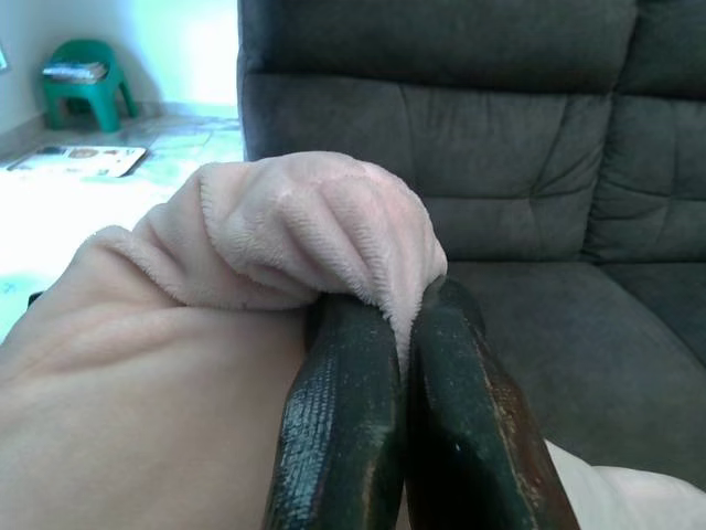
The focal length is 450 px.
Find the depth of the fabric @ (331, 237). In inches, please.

3.0

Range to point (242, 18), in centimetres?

77.3

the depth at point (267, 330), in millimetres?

102

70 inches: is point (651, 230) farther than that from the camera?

nope

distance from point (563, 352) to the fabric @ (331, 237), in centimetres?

64.4

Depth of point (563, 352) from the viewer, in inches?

24.9

